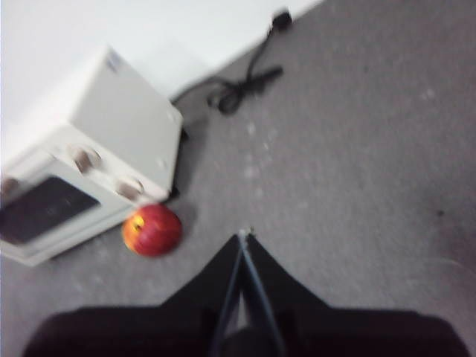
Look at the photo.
left/right distance from the fingertips to the apple at column 152, row 230
Use mm.
That's 118 mm left.
Where along the depth axis is the apple at column 152, row 230, counting from the camera in mm?
About 436 mm.
